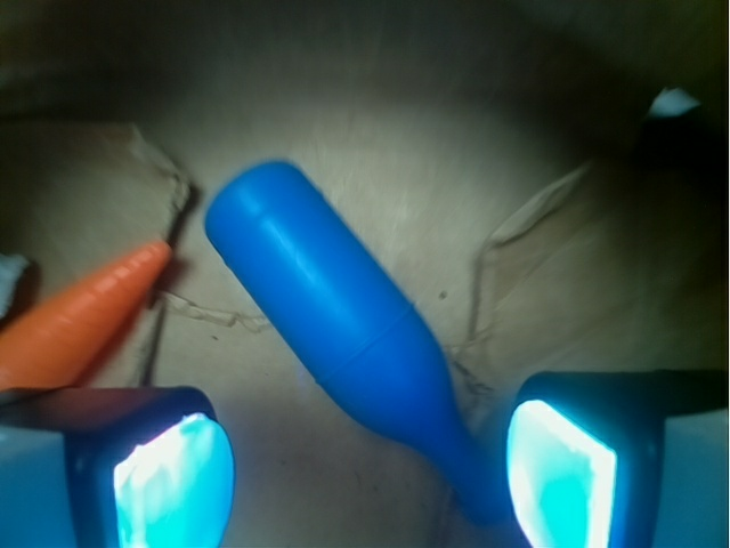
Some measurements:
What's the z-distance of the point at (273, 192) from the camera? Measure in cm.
I'd say 9.7 centimetres.
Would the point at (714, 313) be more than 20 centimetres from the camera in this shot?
no
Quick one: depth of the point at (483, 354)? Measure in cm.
The camera is 11.3 centimetres from the point at (483, 354).
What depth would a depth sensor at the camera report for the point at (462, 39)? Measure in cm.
Estimated at 10.4 centimetres.
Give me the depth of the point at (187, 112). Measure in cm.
I'd say 12.3 centimetres.
